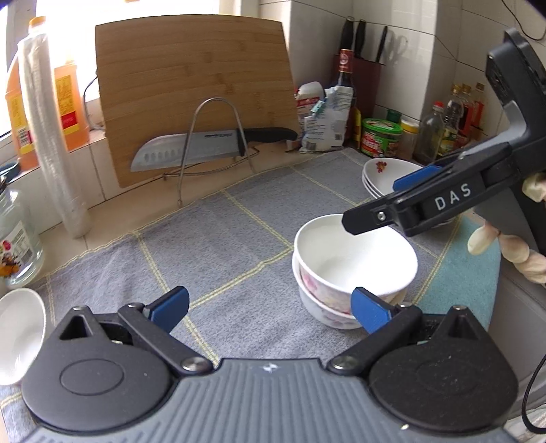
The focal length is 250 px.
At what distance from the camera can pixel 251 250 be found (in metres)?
0.301

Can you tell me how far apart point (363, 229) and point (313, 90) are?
1.558 ft

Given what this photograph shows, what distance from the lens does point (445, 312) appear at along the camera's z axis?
0.237 meters

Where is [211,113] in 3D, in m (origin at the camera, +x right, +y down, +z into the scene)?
(-0.091, -0.176, 0.353)

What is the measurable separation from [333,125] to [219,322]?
467 millimetres

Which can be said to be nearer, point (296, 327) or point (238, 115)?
point (296, 327)

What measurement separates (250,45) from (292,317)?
1.413 feet

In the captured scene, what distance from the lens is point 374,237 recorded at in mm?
243

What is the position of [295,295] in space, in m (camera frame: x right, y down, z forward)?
(0.025, 0.068, 0.255)

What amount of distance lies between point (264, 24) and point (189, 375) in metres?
0.521

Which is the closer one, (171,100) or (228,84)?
(171,100)

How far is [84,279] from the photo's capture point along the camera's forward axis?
0.794 feet

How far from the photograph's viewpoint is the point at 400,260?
0.708ft

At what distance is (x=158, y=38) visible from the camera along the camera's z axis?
266 millimetres

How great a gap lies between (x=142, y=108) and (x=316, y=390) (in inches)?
14.35

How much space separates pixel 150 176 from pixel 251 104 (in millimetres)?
207

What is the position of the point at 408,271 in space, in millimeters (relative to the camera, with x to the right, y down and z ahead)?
(118, 36, 193)

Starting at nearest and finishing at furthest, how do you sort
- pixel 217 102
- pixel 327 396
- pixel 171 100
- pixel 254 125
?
pixel 327 396 → pixel 171 100 → pixel 217 102 → pixel 254 125

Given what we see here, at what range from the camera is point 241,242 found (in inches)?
12.20

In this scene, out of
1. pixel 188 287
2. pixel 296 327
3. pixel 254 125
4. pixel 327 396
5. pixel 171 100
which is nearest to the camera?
pixel 327 396

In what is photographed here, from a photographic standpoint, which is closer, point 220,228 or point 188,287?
point 188,287

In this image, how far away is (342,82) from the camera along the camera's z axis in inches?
19.63

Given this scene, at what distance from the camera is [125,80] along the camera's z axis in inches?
10.24
